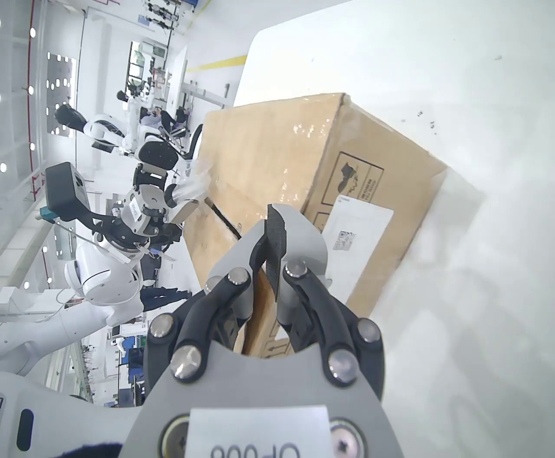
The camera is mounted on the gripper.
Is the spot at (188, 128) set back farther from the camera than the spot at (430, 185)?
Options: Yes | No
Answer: Yes
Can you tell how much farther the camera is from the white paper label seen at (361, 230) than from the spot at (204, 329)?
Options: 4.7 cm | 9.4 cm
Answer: 9.4 cm
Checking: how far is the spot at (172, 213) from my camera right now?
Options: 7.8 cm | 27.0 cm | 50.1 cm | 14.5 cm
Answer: 27.0 cm
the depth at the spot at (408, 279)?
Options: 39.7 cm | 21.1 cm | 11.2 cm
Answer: 21.1 cm
